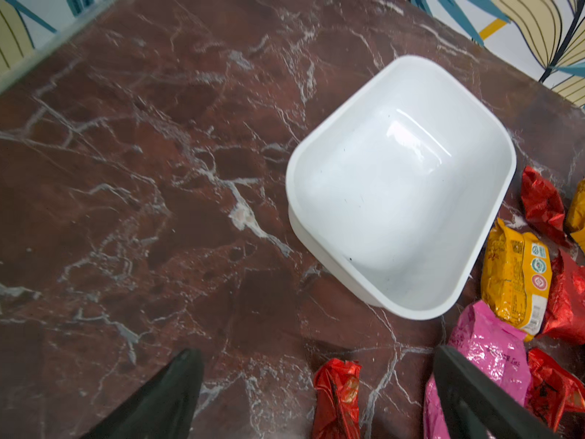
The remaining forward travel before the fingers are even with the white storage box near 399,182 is 210 millimetres.
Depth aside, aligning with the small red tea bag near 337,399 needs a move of 15 millimetres to the right and 100 millimetres down.
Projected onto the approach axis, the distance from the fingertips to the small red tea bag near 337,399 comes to 40 millimetres.
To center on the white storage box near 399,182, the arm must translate right.
